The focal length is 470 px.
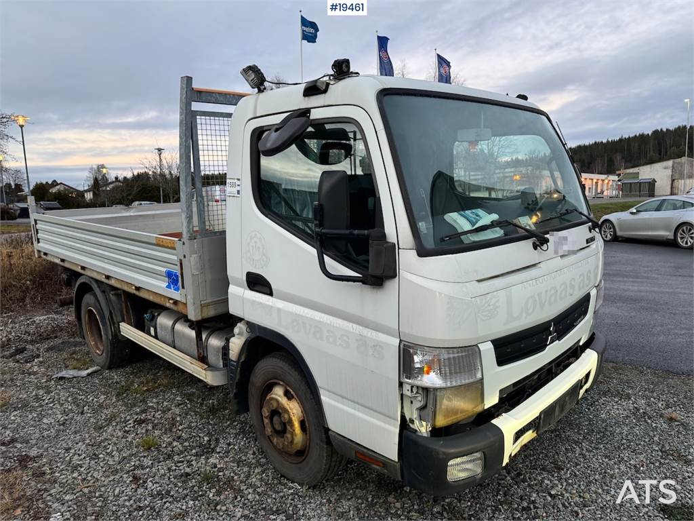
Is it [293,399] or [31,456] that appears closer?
[293,399]

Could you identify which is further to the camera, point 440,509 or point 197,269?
point 197,269

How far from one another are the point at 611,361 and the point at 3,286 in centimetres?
930

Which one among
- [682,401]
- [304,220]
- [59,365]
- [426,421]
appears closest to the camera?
[426,421]

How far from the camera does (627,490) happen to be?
293 centimetres

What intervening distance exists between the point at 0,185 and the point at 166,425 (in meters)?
48.9

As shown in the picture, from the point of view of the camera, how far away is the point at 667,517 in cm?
270

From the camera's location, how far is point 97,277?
4859 millimetres

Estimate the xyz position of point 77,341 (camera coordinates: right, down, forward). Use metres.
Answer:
(-3.58, 1.08, 6.19)

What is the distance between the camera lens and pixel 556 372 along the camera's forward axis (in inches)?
111

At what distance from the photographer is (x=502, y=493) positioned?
2910mm

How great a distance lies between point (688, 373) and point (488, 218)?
142 inches

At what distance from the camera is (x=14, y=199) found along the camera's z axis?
195 feet

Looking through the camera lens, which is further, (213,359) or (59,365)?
(59,365)

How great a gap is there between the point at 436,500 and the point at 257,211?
6.88 feet

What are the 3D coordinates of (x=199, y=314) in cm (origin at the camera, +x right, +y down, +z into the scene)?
(-108, 39, 341)

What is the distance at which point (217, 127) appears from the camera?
348cm

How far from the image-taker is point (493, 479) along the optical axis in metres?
3.04

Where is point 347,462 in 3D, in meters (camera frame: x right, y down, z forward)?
(0.00, 1.34, 3.08)

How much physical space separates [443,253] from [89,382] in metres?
4.35

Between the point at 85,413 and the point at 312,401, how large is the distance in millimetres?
2613

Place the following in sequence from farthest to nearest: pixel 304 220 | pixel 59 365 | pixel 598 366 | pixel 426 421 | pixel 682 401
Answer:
1. pixel 59 365
2. pixel 682 401
3. pixel 598 366
4. pixel 304 220
5. pixel 426 421

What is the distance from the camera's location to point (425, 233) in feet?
7.16
